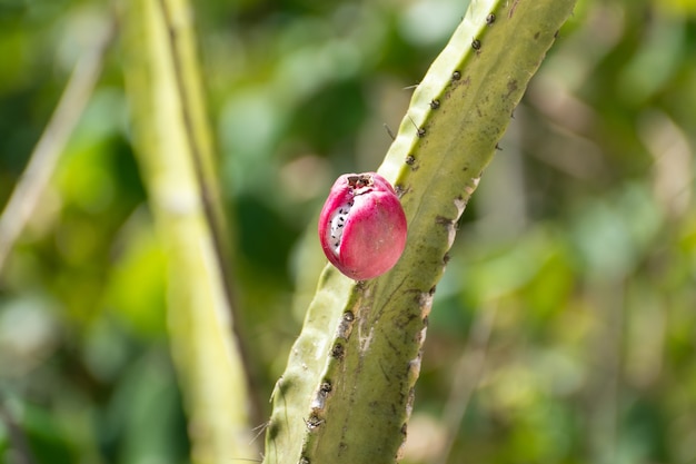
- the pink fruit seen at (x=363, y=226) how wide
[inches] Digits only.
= 1.3
